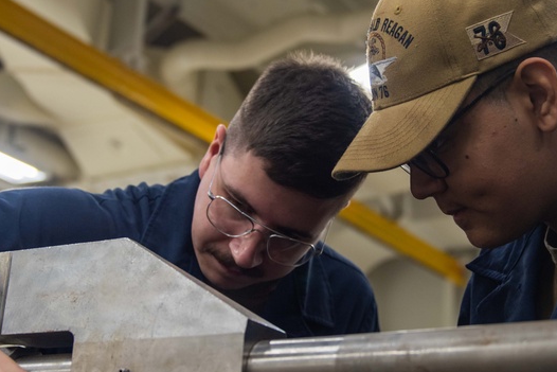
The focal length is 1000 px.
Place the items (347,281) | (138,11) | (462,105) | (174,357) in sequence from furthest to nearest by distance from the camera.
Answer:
(138,11), (347,281), (462,105), (174,357)

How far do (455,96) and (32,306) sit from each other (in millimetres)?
546

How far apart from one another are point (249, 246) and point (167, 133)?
408 cm

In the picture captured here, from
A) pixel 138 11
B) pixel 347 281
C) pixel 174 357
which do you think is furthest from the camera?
pixel 138 11

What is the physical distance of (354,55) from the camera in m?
5.64

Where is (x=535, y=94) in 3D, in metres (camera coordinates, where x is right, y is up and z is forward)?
(0.32, 0.11, 1.23)

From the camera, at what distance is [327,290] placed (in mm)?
1831

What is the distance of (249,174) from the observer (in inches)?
61.9

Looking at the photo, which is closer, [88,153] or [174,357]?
[174,357]

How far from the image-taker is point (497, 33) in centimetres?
122

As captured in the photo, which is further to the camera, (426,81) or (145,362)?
(426,81)

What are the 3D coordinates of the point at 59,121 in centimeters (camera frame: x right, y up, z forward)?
(-127, 37, 583)

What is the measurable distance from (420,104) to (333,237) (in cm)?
566

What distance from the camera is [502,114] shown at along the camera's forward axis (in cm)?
122

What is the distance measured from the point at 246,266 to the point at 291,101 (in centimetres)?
27

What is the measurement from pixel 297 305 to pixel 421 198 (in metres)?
0.50

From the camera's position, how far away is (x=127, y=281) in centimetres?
101

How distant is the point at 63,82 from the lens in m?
5.31

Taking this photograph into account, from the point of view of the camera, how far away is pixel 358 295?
74.3 inches

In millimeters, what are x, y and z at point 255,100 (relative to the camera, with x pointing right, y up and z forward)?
(-38, 142, 1664)

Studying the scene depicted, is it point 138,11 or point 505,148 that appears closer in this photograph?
point 505,148

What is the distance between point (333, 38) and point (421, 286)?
9.81ft

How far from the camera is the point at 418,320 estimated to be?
769 cm
